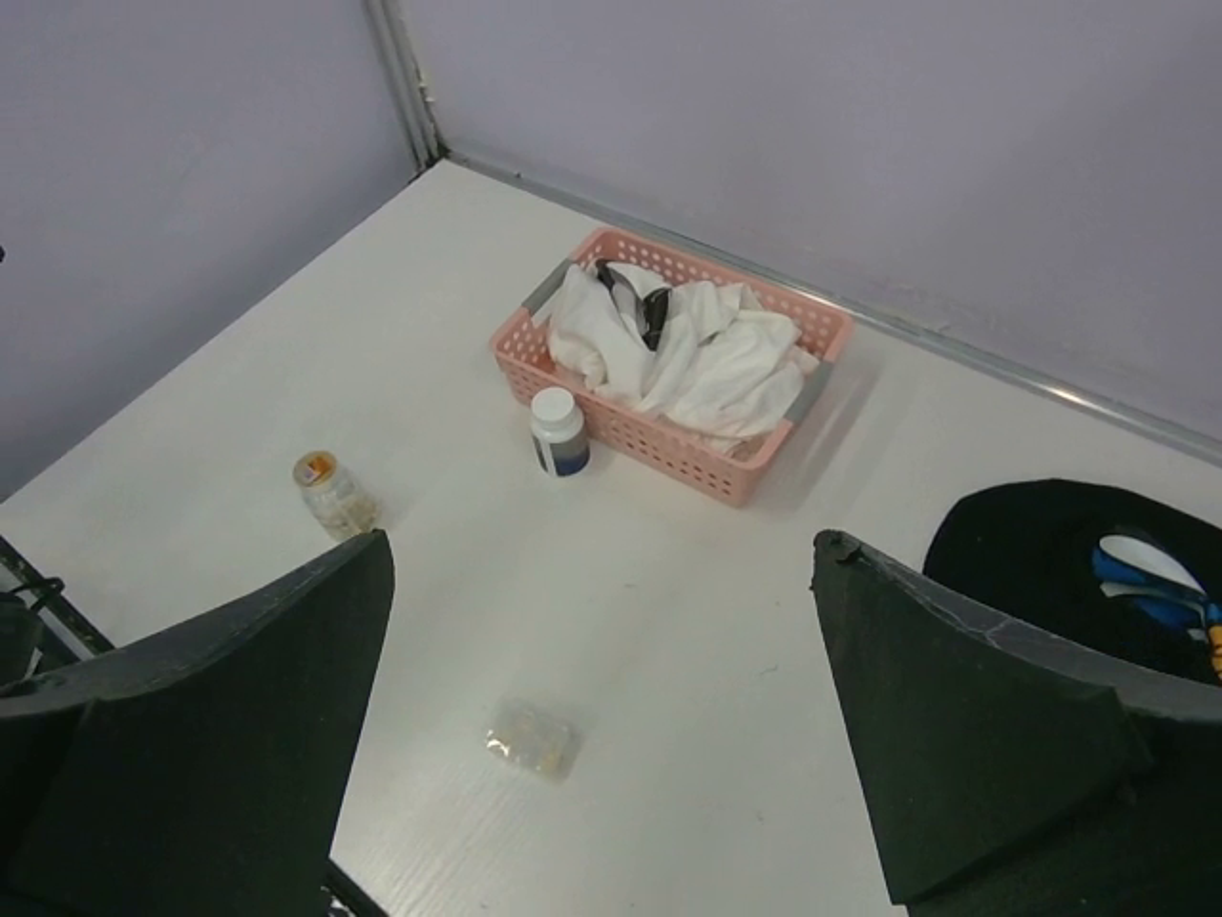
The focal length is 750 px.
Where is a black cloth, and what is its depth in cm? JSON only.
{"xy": [1012, 545], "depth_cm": 60.4}
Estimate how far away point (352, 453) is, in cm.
76.0
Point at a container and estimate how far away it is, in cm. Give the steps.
Pixel: (346, 511)
Edges: (314, 513), (354, 478)
Span in the image = √((354 - 314)² + (513 - 478)²) = 53 px
Actual span ≈ 4.5 cm
Depth = focal length · actual span / span in the image = 750 · 4.5 / 53 = 63.7 cm
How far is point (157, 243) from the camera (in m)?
0.835
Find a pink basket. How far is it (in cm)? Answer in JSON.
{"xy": [655, 444], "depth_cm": 67.8}
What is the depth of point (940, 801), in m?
0.093
